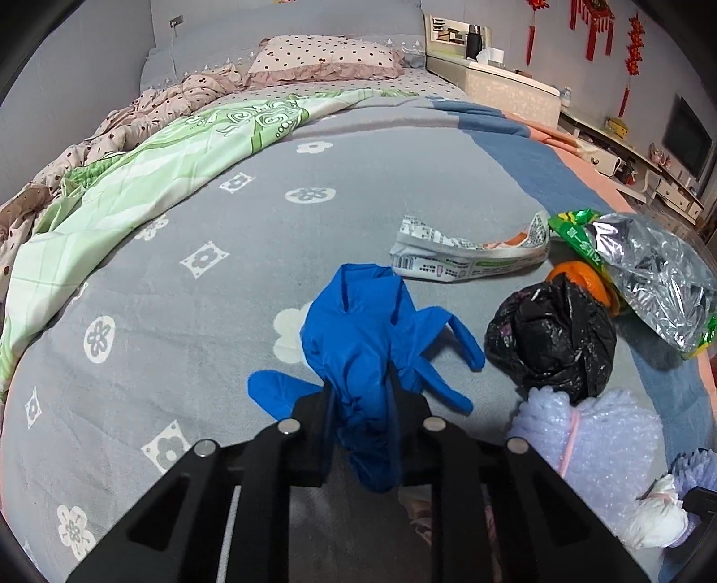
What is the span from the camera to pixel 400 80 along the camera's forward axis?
87.7 centimetres

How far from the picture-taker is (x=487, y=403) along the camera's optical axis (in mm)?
127

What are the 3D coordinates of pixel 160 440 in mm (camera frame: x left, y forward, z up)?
(116, 116, -79)

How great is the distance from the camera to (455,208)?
22.1 cm

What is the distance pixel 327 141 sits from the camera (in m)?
0.33

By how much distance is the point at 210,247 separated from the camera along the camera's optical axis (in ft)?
0.68

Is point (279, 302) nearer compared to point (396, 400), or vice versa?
point (396, 400)

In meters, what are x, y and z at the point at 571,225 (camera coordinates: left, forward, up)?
(-0.155, 0.150, 0.058)

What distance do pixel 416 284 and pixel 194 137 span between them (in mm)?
481

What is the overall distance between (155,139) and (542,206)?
663 mm

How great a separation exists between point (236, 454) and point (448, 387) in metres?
0.10

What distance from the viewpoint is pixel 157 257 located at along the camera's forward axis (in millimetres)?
205

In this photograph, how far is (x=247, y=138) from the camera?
0.33 meters

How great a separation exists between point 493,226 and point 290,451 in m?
0.22

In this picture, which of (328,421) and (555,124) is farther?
(555,124)

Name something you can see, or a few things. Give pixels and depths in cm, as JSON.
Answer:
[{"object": "grey flowered bedspread", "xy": [187, 251], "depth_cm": 20.6}]

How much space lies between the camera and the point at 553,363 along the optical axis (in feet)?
0.35
